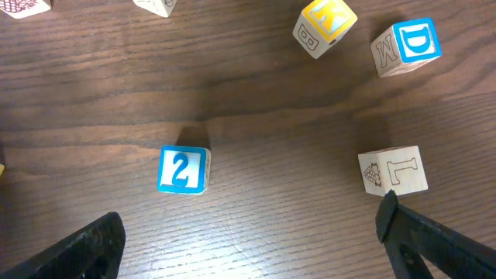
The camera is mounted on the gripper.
Query: From the tips of the fingers, how far is it to the yellow-faced cube near column 328, row 18? (in cm)
Result: Approx. 15.8 centimetres
Query: Say whether the arm needs to shift left or right to align with the white block near column 391, row 167.
Result: Right
